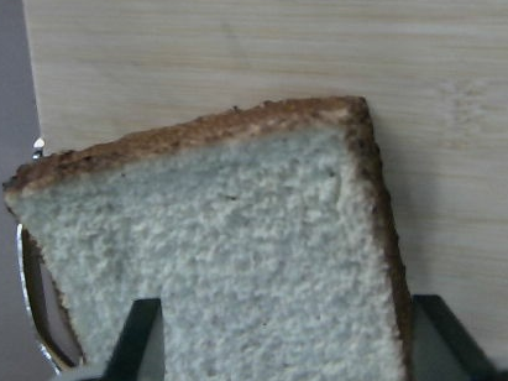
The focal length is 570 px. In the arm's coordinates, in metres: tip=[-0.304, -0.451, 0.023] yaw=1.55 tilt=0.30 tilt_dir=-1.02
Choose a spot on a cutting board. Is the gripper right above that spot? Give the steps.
Cutting board: pixel (485, 40)
Where the gripper would land: (284, 322)
Offset right in the image ≈ 0.048 m
Offset up in the image ≈ 0.076 m
Image right, in the arm's axes = (cos(yaw), sin(yaw)) = (cos(1.55), sin(1.55)) = (0.021, 1.000)
Image up, in the arm's axes = (-sin(yaw), cos(yaw)) = (-1.000, 0.021)
Move = offset right · image right + offset up · image up = 0.048 · (0.021, 1.000) + 0.076 · (-1.000, 0.021) = (-0.075, 0.050) m
Goal = tip + move = (-0.304, -0.451) + (-0.075, 0.050) = (-0.379, -0.401) m
Distance to move = √((-0.075)² + 0.050²) = 0.090 m
Lined up (within 0.02 m)? 0.090 ≥ 0.02, so no
